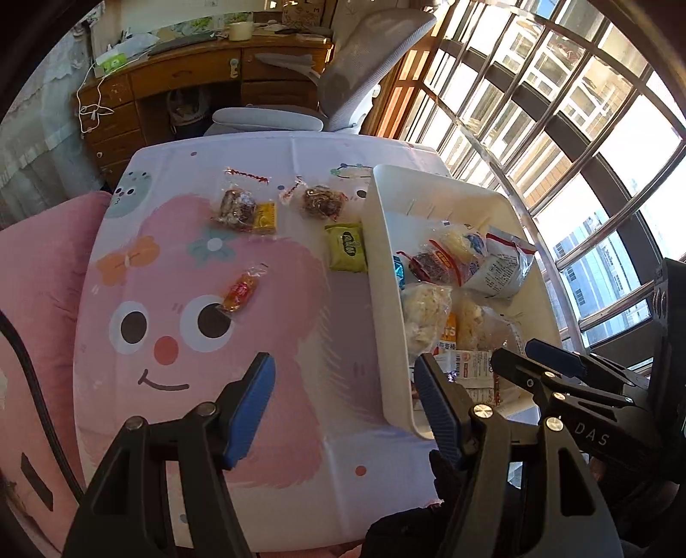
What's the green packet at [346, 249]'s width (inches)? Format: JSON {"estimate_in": 1.7}
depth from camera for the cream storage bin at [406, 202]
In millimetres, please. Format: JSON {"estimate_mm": 371}
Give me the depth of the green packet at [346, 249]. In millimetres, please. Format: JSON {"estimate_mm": 328}
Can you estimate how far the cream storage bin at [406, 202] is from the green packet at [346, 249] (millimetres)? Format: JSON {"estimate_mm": 128}
